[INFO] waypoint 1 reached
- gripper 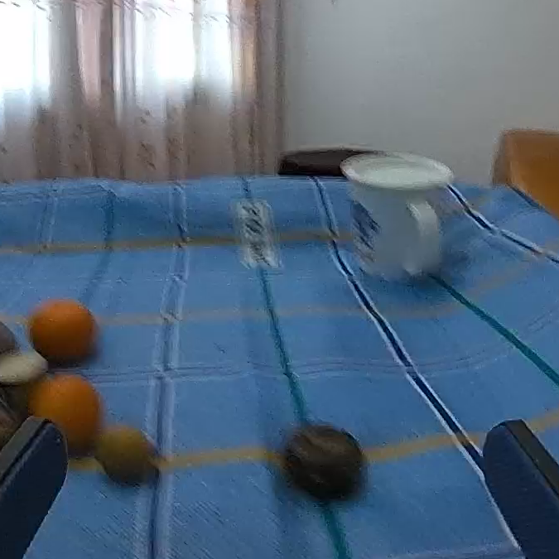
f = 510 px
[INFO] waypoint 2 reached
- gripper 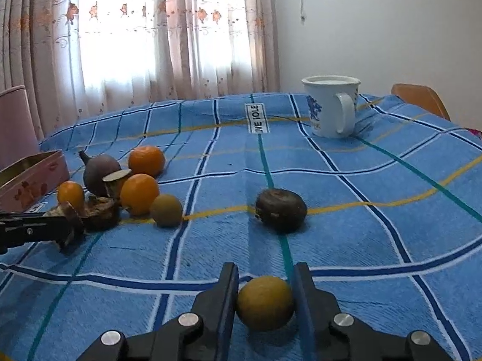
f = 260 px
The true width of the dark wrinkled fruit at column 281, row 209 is 1.5 inches.
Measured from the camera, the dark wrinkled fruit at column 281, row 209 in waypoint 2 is 7.1 inches away.
